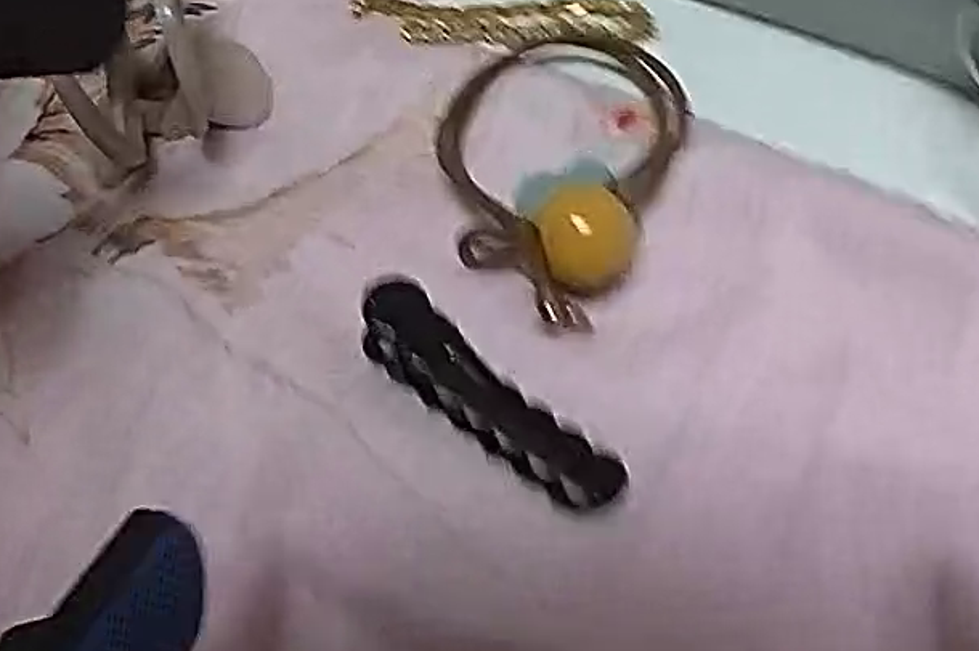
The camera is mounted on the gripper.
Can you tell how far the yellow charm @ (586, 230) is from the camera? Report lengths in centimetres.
about 17.3 cm
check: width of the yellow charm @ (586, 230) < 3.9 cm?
yes
